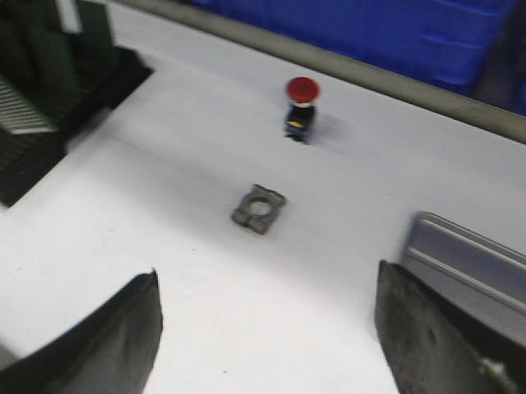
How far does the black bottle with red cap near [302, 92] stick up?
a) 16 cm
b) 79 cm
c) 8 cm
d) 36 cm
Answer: c)
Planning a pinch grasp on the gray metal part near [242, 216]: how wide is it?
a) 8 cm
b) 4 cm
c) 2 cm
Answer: b)
